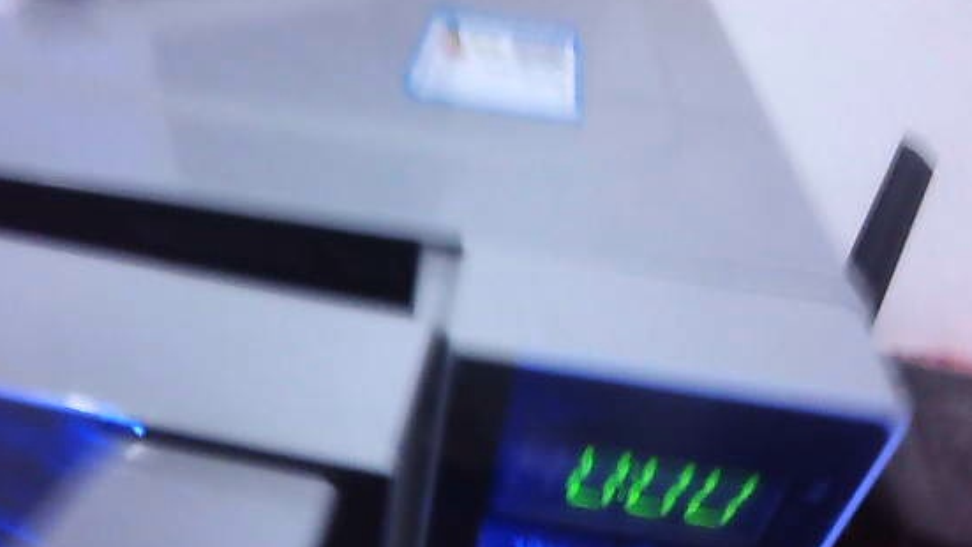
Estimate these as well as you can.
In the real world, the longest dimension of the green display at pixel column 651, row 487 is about 3 centimeters.
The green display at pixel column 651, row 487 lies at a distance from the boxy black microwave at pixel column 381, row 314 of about 6 centimeters.
